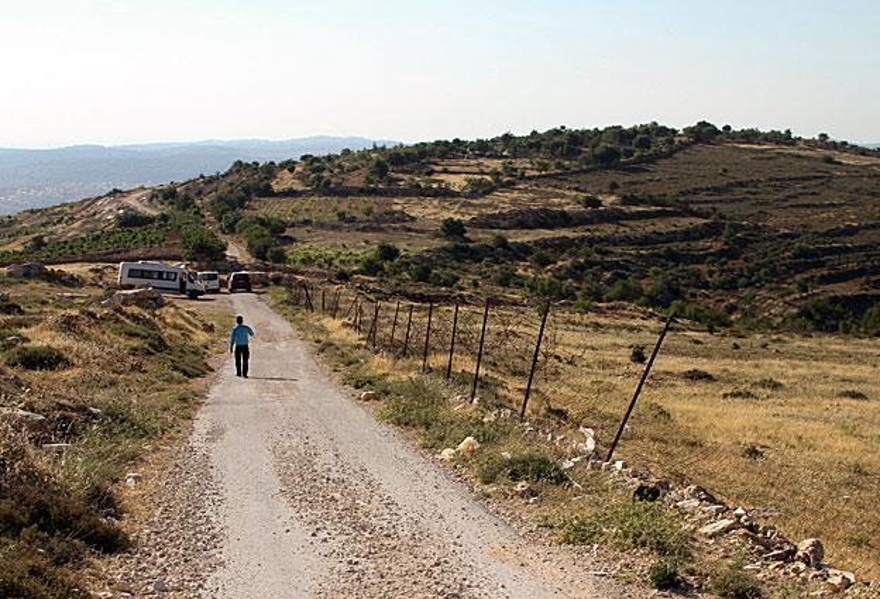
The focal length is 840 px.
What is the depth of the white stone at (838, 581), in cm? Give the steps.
Edges: (824, 581), (856, 581)
True size ≈ 30.6 cm
Size in the image = 856 − 824 = 32 px
Depth = focal length × true size / size in the image = 840 × 30.6 / 32 = 803.2 cm
